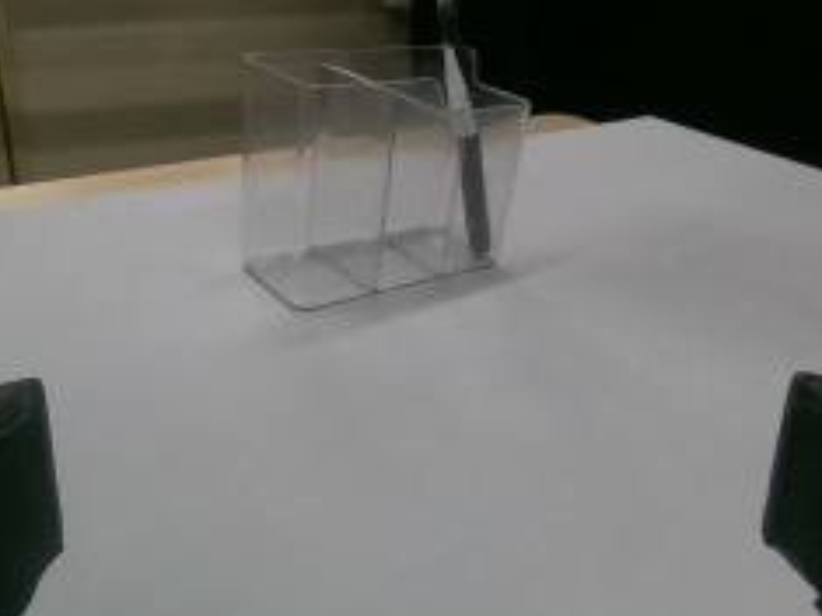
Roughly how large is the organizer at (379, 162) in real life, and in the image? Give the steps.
Real size ~ 13.1 cm
Edges: (243, 178), (512, 178)
Size in the image = 512 - 243 = 269 px
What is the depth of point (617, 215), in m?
0.482
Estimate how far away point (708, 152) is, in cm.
61.9
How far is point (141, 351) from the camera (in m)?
0.309
